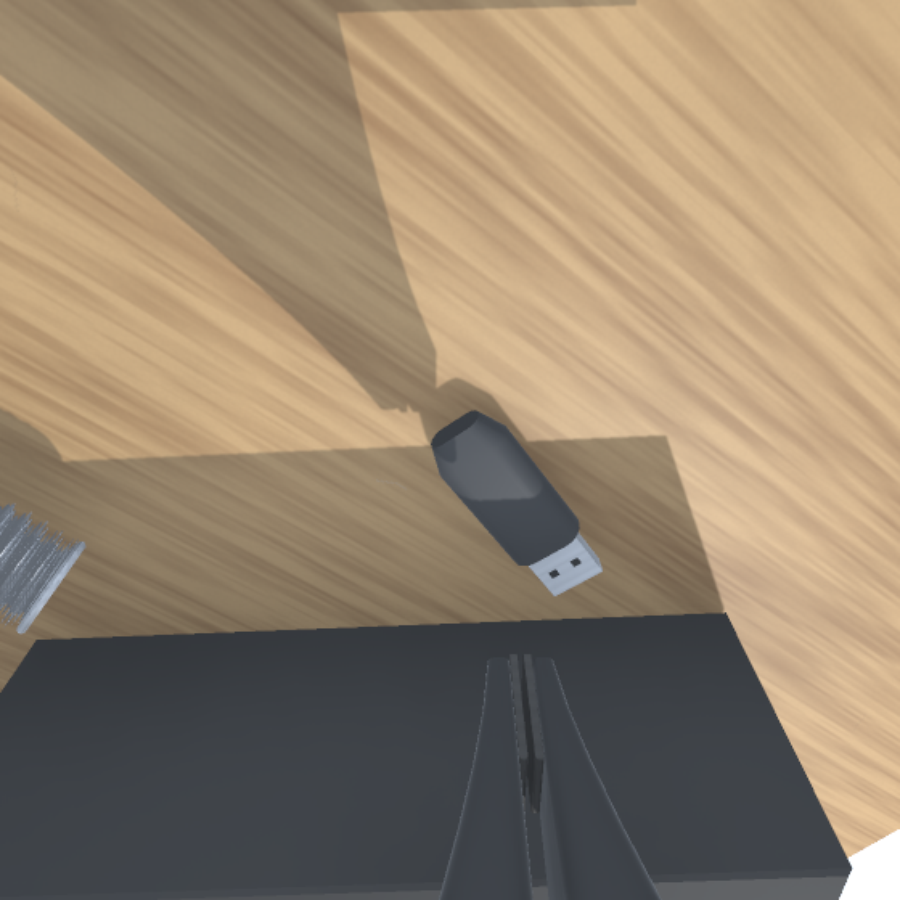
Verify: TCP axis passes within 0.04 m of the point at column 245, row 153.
No
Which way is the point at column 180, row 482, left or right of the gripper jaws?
left
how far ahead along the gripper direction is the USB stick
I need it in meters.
0.032
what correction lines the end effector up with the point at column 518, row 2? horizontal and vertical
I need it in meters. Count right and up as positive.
[-0.001, +0.096]
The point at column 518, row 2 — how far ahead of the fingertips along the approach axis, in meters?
0.039
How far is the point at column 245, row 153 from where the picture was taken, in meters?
0.113
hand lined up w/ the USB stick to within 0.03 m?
Yes
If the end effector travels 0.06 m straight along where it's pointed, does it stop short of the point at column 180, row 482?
No
